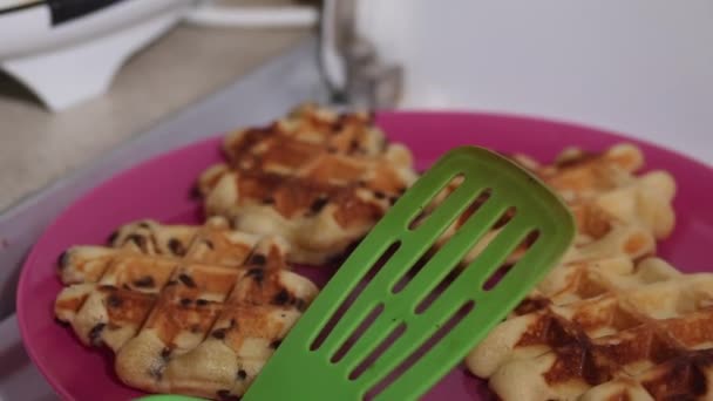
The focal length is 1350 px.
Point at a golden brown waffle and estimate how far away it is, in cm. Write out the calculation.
Pixel: (595, 203)
Opposite edges: (423, 215), (672, 198)
Span in the image = √((672 - 423)² + (215 - 198)²) = 250 px
Physical span ≈ 12.0 cm
Depth = focal length · physical span / span in the image = 1350 · 12.0 / 250 = 64.8 cm
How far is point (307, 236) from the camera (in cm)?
63.1
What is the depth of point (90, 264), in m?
0.612
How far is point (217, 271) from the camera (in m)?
0.610
